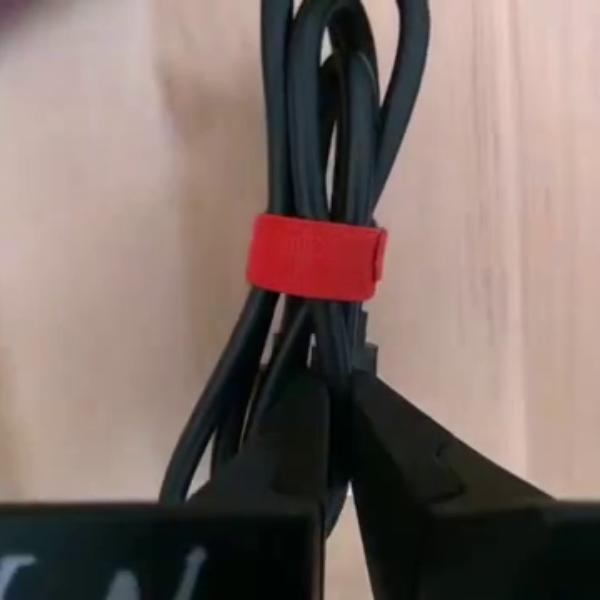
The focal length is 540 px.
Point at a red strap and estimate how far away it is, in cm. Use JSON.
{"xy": [312, 257], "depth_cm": 8.9}
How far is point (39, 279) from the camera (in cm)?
12.7
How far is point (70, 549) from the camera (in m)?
0.04
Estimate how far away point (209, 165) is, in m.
0.13
